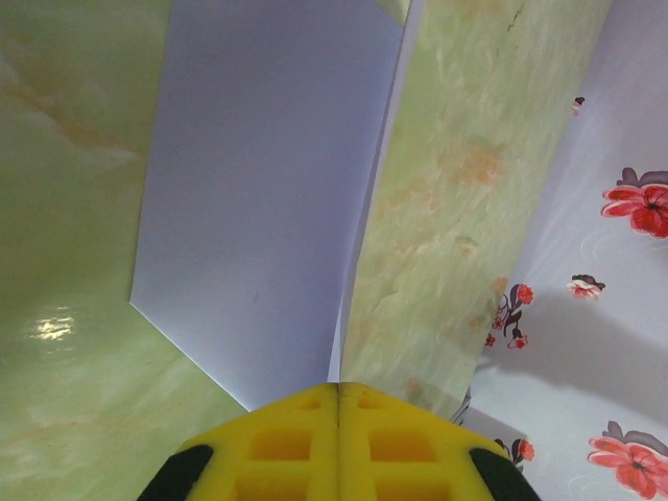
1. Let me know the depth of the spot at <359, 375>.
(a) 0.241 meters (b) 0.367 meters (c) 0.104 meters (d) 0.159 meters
a
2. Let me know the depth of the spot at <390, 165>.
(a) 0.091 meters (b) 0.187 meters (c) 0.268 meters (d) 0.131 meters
b
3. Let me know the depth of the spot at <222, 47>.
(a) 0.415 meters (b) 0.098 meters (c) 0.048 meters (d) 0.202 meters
b
